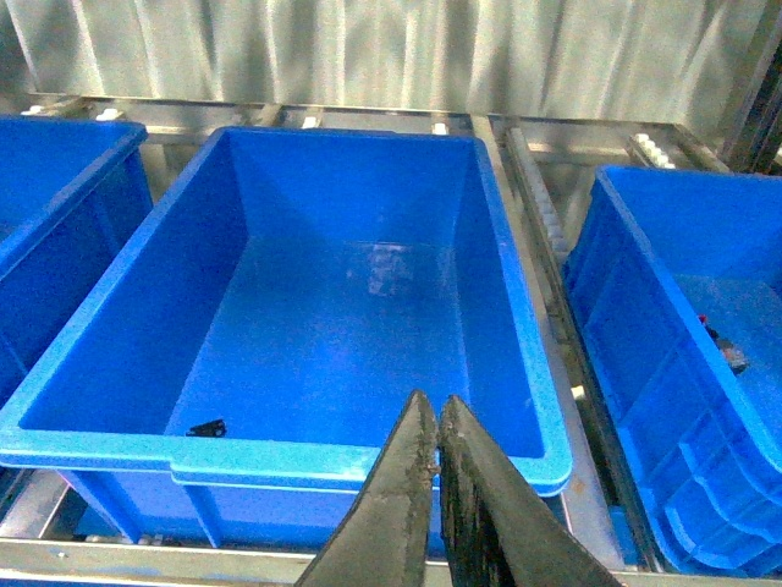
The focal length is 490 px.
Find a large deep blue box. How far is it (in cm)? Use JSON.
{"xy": [315, 275], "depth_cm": 69.8}
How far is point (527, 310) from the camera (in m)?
0.412
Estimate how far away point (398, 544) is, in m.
0.062
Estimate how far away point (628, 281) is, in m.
0.495
